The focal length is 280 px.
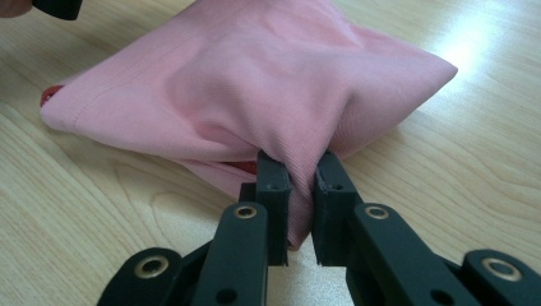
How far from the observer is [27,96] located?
0.532ft

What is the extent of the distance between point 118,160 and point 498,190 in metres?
0.21

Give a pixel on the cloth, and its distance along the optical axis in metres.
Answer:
(255,82), 0.111 metres

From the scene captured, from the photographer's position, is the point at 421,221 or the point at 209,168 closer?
the point at 209,168

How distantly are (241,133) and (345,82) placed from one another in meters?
0.04

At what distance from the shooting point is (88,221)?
0.399ft

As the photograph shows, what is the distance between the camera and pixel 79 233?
0.387ft

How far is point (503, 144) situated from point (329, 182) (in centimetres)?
16.7

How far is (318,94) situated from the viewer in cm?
10.1

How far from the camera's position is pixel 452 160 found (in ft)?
0.54

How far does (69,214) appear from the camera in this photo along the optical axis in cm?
12.2

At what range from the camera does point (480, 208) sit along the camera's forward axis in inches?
5.78

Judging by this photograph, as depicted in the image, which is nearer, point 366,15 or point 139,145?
point 139,145

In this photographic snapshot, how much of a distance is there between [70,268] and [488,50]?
342mm

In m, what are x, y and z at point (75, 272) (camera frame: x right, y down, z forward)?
(-0.077, 0.047, 0.109)

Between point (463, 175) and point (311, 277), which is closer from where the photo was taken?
point (311, 277)

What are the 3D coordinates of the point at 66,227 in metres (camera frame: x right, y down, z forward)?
(-0.088, 0.032, 0.119)

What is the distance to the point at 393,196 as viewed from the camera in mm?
146
